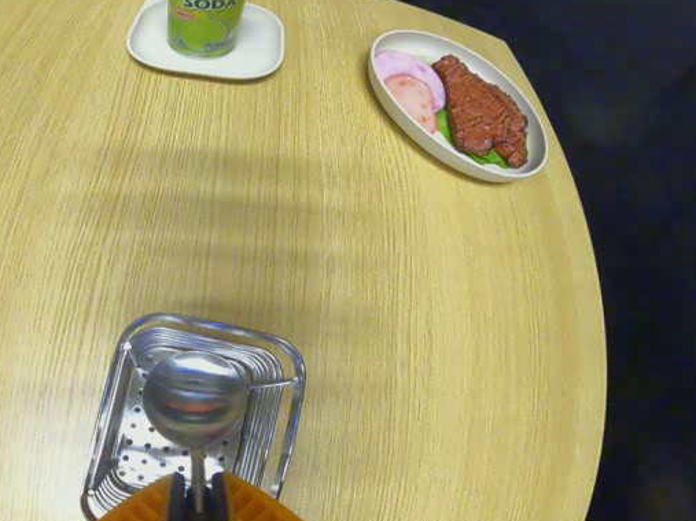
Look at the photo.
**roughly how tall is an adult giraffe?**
about 4.5 to 5.5 m

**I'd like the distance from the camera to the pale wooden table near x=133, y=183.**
277 mm

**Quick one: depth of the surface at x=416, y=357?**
302 mm

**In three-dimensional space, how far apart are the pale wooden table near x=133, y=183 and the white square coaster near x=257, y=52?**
188 mm

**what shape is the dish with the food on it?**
The dish is oval.

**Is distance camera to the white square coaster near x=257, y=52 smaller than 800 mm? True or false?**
true

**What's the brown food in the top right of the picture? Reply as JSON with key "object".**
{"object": "piece of cooked meat"}

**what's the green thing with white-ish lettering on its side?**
a soda can

